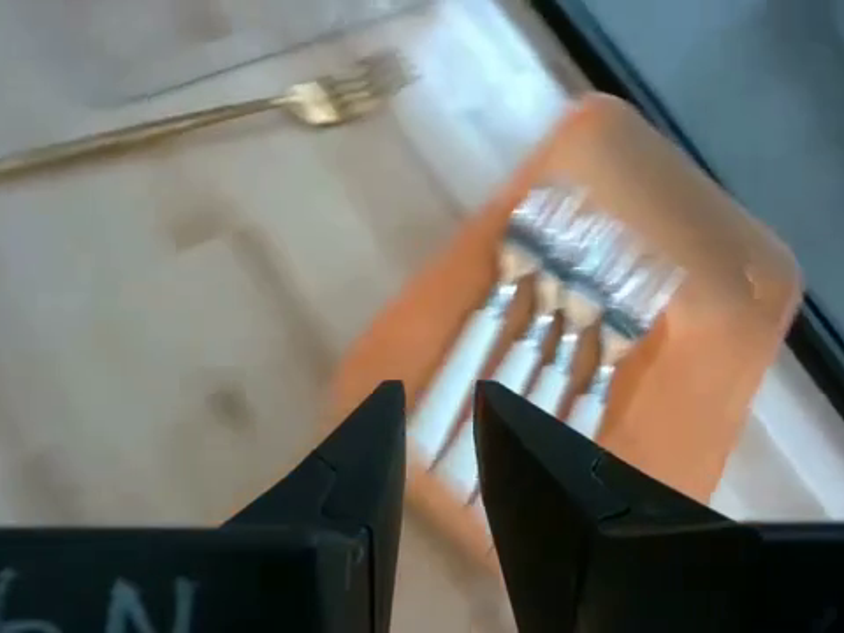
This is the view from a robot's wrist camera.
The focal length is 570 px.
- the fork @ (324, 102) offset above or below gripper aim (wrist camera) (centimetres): up: 5.4
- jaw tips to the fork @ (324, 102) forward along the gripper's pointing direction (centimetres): 20.6
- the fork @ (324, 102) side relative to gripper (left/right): left
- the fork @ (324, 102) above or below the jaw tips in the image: above
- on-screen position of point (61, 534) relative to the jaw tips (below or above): below
